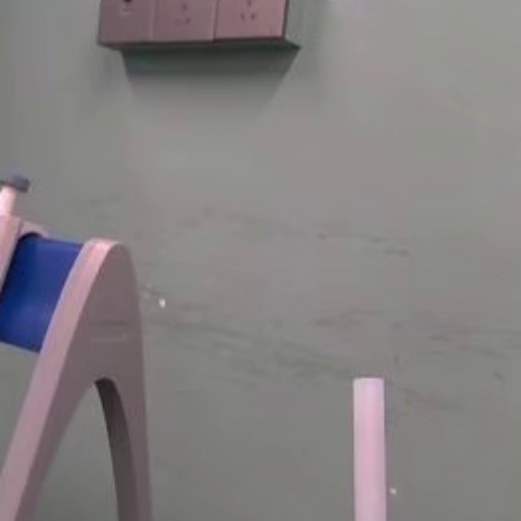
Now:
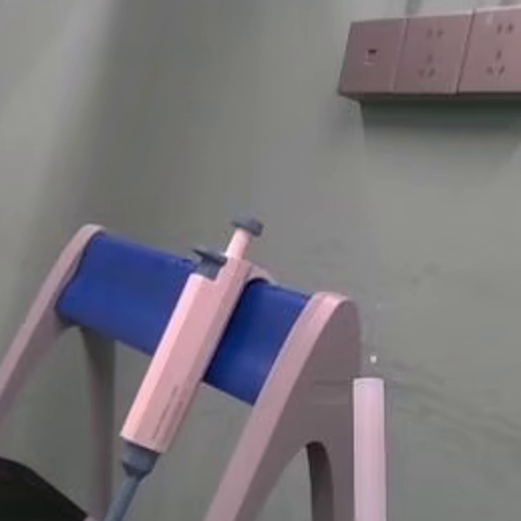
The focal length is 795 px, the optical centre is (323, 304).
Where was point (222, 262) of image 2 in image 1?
out of view
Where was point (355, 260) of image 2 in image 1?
[133, 209]
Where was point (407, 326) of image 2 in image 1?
[190, 268]
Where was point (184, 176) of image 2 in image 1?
out of view
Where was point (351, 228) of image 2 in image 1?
[125, 178]
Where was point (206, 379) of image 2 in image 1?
out of view
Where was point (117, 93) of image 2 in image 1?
out of view
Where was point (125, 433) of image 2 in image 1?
out of view
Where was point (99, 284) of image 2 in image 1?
out of view
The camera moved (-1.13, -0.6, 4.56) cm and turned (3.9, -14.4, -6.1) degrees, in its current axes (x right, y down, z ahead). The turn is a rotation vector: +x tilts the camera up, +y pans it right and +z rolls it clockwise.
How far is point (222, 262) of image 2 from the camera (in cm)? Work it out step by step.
In image 1: out of view, so can't triangulate
Depth: about 46.1 cm
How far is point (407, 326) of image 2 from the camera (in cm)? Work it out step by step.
In image 1: (190, 268)
Lens distortion: small
Corrected for the turn = (190, 268) rotated by (-3.9, 14.4, 6.1) degrees = (393, 319)
Shift in x = 393 - 407 = -14 px
Pixels from centre = 393 - 323 = 70 px
Depth = (focal length * move right - pixels from centre * move ahead) / shift = (795 * (-1.13) - 70 * 4.56) / (-14) = (-898.35 - 319.2) / (-14) = -1217.55 / (-14) = 87.0 cm
